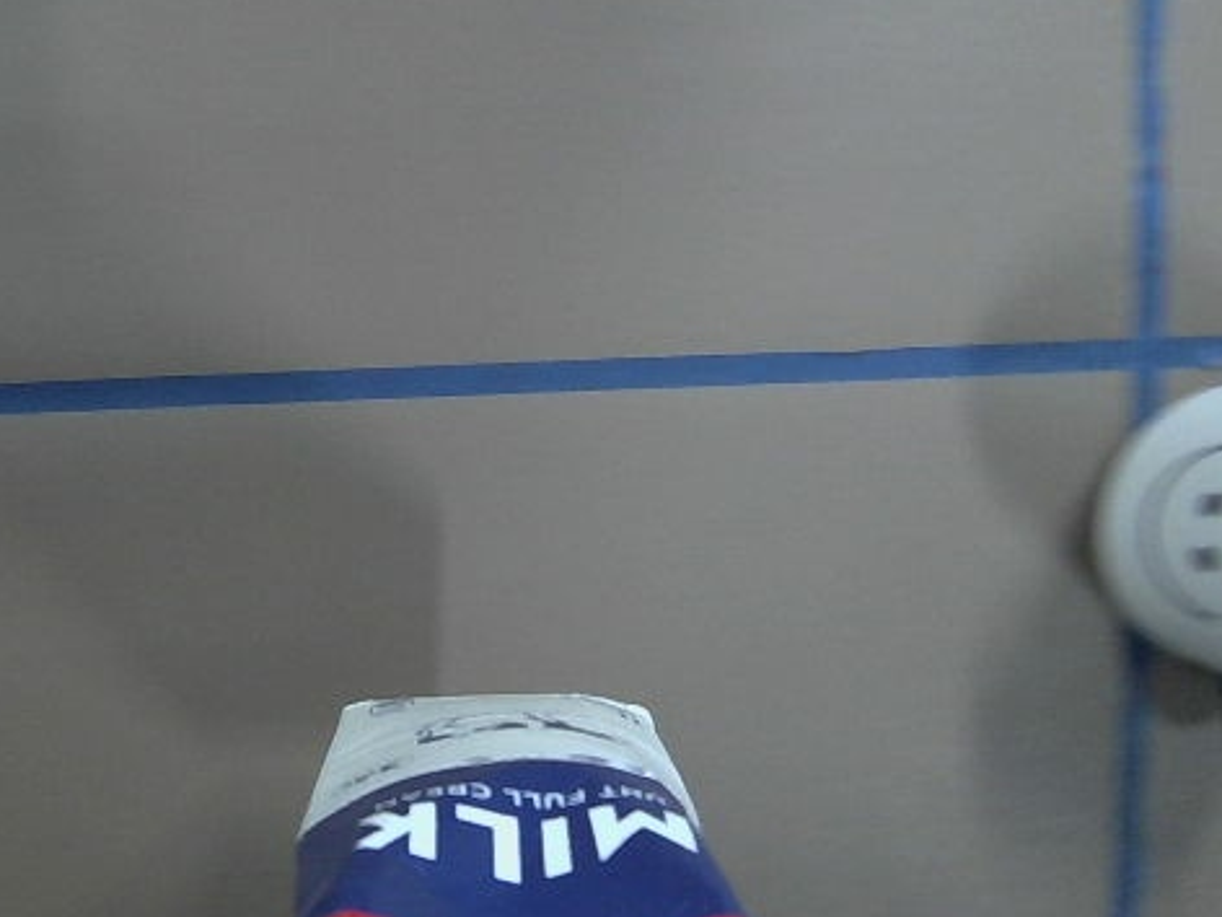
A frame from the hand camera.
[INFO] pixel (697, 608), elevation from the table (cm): 0.0
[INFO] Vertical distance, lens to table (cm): 36.9
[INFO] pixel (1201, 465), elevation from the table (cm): 3.4
